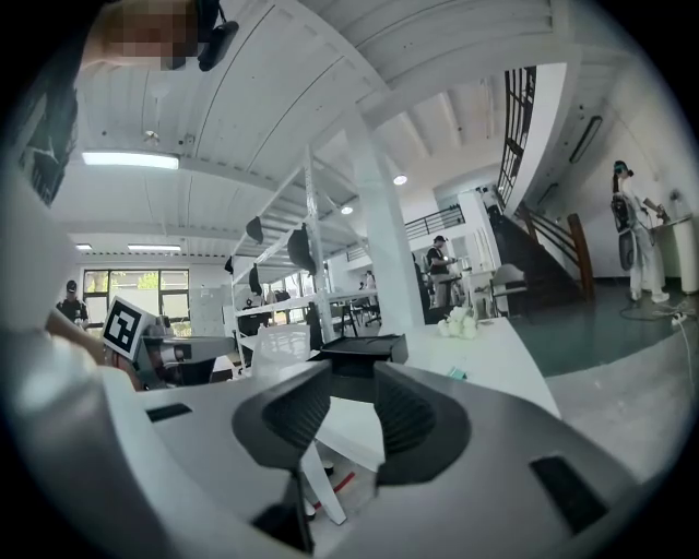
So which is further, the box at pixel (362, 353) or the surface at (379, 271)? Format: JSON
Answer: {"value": "surface at (379, 271)"}
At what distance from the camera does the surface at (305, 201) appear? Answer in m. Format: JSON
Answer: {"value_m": 1.292}
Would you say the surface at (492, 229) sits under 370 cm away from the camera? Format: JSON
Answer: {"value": true}
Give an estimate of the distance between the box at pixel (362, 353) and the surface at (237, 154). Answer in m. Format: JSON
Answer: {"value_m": 2.501}
